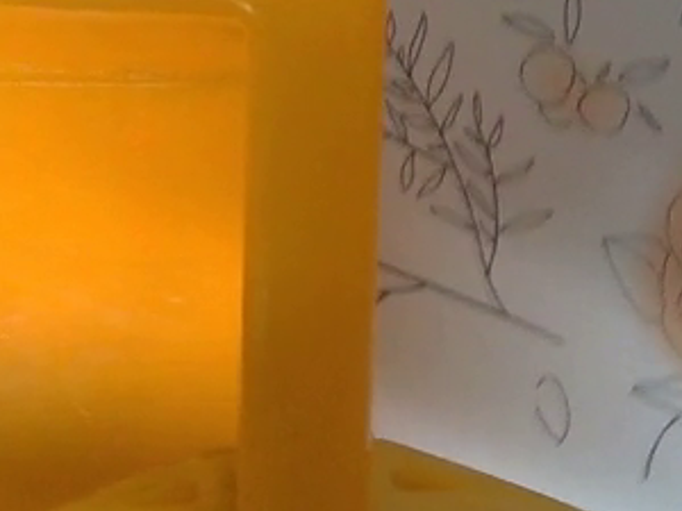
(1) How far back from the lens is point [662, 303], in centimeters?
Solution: Somewhere near 14.9 cm.
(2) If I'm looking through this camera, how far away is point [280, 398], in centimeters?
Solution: 7.1 cm or so.
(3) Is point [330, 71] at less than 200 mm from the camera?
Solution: yes
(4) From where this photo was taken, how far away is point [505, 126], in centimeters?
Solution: Maybe 14.4 cm.
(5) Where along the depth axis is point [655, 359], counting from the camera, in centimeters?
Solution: Looks like 15.0 cm.
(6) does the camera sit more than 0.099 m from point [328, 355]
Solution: no
